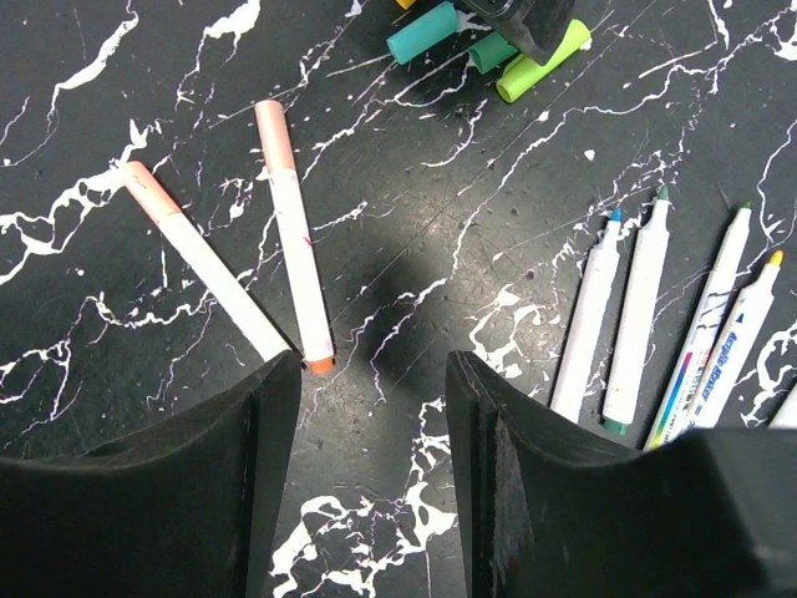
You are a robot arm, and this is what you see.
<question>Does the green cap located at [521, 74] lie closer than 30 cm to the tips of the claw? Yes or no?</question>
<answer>Yes</answer>
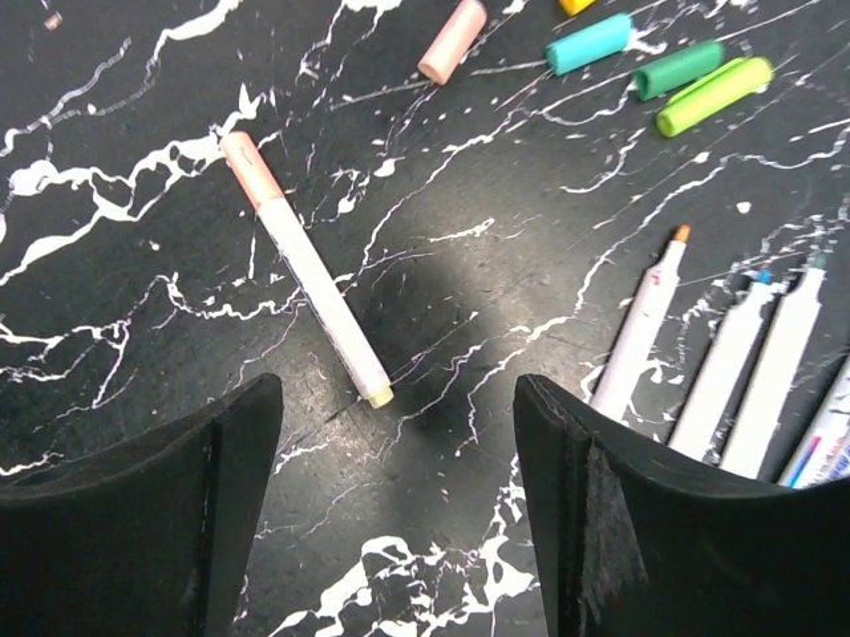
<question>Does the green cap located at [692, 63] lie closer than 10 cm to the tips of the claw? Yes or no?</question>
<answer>No</answer>
